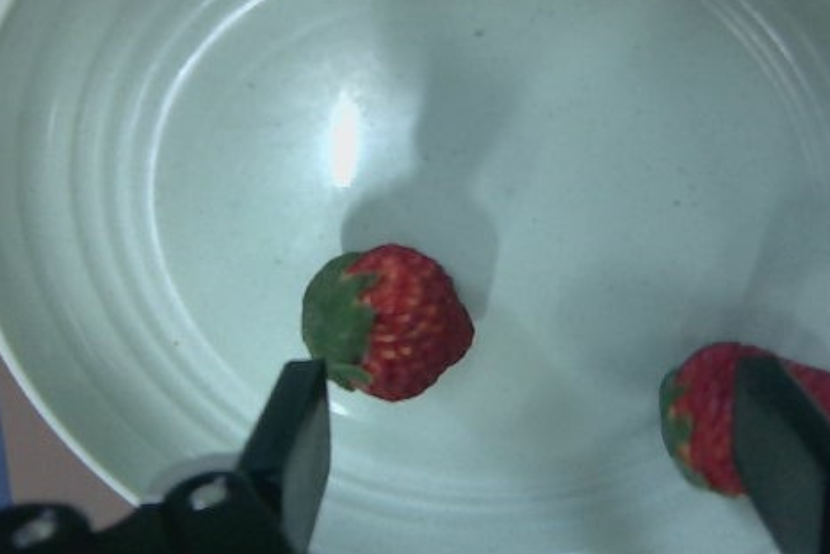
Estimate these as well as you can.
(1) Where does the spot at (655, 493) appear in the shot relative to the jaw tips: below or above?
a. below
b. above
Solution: a
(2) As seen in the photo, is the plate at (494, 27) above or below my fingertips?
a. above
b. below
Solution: a
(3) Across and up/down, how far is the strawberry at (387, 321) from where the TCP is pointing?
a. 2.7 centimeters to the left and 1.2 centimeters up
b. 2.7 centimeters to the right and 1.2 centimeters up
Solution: a
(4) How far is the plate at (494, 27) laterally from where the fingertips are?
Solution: 0.7 centimeters to the left
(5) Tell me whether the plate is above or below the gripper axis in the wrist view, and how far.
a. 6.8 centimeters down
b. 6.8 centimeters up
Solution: b
